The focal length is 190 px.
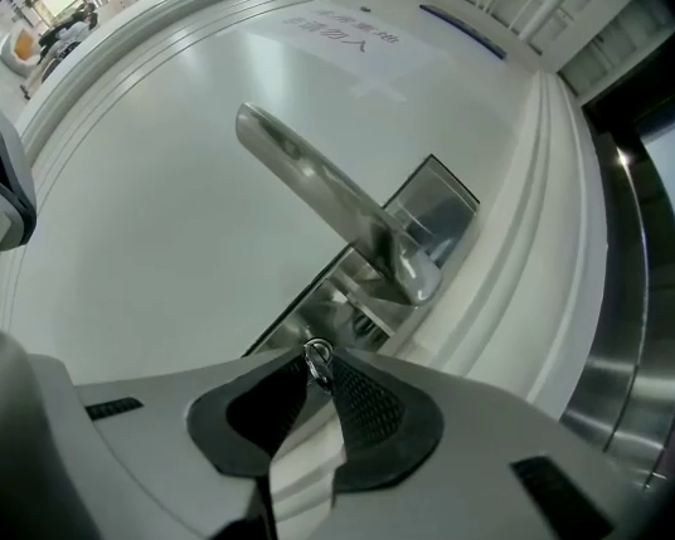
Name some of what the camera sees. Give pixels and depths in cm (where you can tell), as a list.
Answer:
- handle (324, 200): 8.0 cm
- small metal key (317, 361)

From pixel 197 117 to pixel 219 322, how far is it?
21.3 cm

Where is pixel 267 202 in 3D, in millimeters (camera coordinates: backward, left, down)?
(-141, 56, -55)

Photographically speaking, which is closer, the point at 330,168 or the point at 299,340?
the point at 330,168

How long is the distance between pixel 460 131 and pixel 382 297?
22.0 cm

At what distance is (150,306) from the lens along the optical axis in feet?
0.393

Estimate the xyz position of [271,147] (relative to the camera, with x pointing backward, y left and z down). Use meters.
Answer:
(-0.076, 0.030, -0.058)

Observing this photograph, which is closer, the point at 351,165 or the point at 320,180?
the point at 320,180

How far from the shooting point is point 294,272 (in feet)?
0.459

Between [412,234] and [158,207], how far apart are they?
229 millimetres

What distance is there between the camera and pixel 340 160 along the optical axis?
0.498ft

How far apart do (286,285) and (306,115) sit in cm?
16.5

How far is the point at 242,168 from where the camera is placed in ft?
0.459

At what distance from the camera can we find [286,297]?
0.138 meters

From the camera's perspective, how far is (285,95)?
0.150 m

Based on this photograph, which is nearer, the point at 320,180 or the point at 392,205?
the point at 320,180

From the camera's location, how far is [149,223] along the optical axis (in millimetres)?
124

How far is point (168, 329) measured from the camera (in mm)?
122
